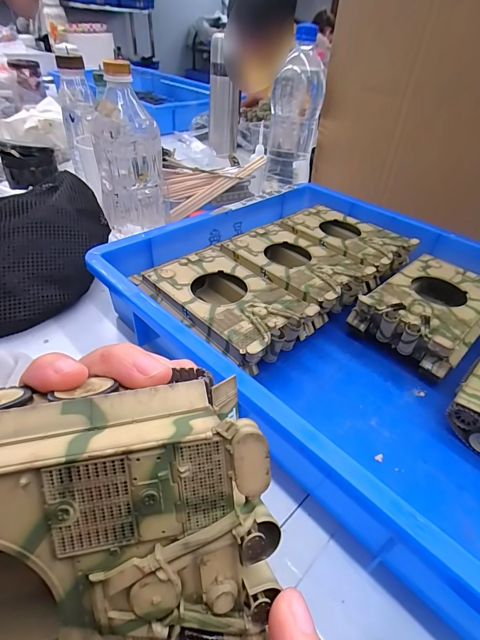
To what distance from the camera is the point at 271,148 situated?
0.58 metres

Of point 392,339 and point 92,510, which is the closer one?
point 92,510

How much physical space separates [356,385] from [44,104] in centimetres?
93.1

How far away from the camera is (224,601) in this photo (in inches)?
3.93

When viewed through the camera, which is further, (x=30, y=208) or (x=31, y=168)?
(x=31, y=168)

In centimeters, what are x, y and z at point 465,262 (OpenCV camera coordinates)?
(27.3, -6.9, 42.5)

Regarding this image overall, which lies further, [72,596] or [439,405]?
[439,405]

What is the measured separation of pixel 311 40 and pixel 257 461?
0.60 m

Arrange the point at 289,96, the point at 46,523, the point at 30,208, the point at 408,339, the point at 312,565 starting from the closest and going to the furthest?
1. the point at 46,523
2. the point at 312,565
3. the point at 408,339
4. the point at 30,208
5. the point at 289,96

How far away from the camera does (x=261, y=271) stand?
14.86 inches

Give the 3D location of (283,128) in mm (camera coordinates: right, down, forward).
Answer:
(68, -299, 547)

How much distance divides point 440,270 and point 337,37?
353 millimetres

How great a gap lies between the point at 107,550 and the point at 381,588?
19.6 centimetres

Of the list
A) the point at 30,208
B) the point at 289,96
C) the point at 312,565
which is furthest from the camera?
the point at 289,96

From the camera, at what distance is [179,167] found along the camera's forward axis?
1.872ft

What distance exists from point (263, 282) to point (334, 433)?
154 millimetres

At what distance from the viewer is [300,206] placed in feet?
1.72

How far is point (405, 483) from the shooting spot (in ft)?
0.84

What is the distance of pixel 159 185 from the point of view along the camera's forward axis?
47.0 cm

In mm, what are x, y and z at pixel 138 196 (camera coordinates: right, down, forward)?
(-132, -161, 455)

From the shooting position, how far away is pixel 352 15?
1.462 ft

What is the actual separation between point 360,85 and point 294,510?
0.54 m

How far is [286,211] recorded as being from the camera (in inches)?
20.41
